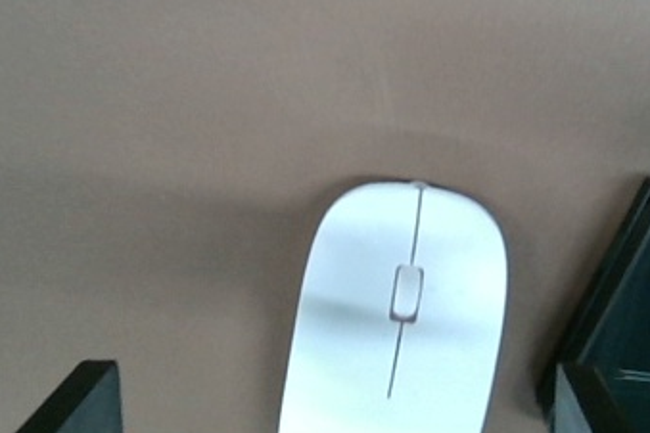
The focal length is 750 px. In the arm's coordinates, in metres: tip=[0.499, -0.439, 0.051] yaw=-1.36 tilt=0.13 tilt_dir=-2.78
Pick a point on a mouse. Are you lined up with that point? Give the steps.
Mouse: pixel (403, 297)
Going straight down, the gripper lands at: (343, 339)
Gap right in the picture ~ 0.016 m
Gap up in the picture ~ 0.012 m
Picture right, in the arm's axes = (cos(yaw), sin(yaw)) = (cos(-1.36), sin(-1.36)) = (0.209, -0.978)
Picture up, in the arm's axes = (-sin(yaw), cos(yaw)) = (0.978, 0.209)
Move = gap right * picture right + gap up * picture up = 0.016 * (0.209, -0.978) + 0.012 * (0.978, 0.209) = (0.015, -0.013) m
New position = tip + move = (0.499, -0.439) + (0.015, -0.013) = (0.514, -0.452) m
Length of the move = sqrt(0.015**2 + (-0.013)**2) = 0.01985 m
Lined up (within 0.02 m)? 0.01985 < 0.02, so yes
